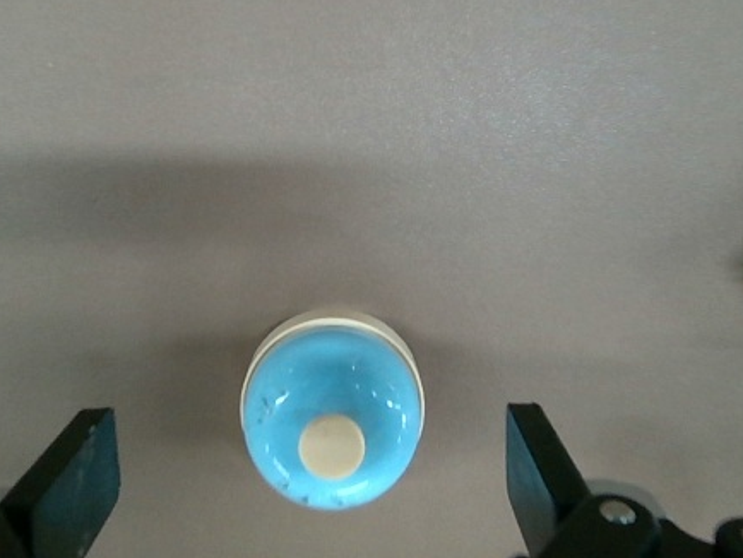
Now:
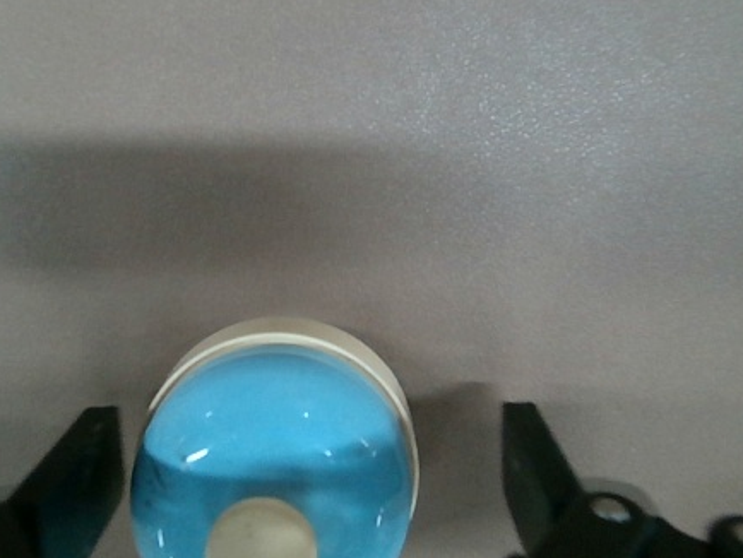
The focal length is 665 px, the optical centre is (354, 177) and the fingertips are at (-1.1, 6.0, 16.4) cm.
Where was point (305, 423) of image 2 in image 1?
[355, 372]
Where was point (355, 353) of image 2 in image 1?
[383, 331]
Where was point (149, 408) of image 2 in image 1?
[252, 362]
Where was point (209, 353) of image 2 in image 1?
[288, 331]
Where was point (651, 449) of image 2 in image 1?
[577, 395]
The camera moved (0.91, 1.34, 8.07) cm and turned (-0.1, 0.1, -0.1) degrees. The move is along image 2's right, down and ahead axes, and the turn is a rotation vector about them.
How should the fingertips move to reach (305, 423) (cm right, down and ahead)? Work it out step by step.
Match in image 1: (355, 372)
Lens distortion: small
Without the rotation = (355, 372) rotated by (0.1, -0.1, 0.1) degrees = (353, 371)
Shift in y = 371 − 423 = -52 px
Pixels from centre = 371 − 177 = 194 px
Depth = (focal length × move down − pixels from centre × move ahead) / shift = (665 × 1.34 − 194 × 8.07) / (-52) = (891.1 − 1565.58) / (-52) = -674.48 / (-52) = 13.0 cm
Right of the camera = (x − centre x) × depth / focal length = (305 − 354) × 13.0 / 665 = -1.0 cm
Down from the camera = (y − centre y) × depth / focal length = (423 − 177) × 13.0 / 665 = 4.8 cm
From the fingertips = (right, down, depth) − fingertips = (-1.0, 4.8, 13.0) − (-1.1, 6.0, 16.4) = (0.1, -1.2, -3.4) cm
Would closing now pinch that exact spot? maybe
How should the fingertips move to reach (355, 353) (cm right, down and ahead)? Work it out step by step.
Match in image 1: (383, 331)
Lens distortion: small
Without the rotation = (383, 331) rotated by (0.1, -0.1, 0.1) degrees = (382, 330)
Shift in x = 382 − 355 = 27 px
Pixels from centre = 382 − 354 = 28 px
Depth = (focal length × move right − pixels from centre × move ahead) / shift = (665 × 0.91 − 28 × 8.07) / 27 = (605.15 − 225.96) / 27 = 379.19 / 27 = 14.0 cm
Right of the camera = (x − centre x) × depth / focal length = (355 − 354) × 14.0 / 665 = 0.0 cm
Down from the camera = (y − centre y) × depth / focal length = (353 − 177) × 14.0 / 665 = 3.7 cm
From the fingertips = (right, down, depth) − fingertips = (0.0, 3.7, 14.0) − (-1.1, 6.0, 16.4) = (1.1, -2.3, -2.4) cm
Would closing now pinch that exact spot? no
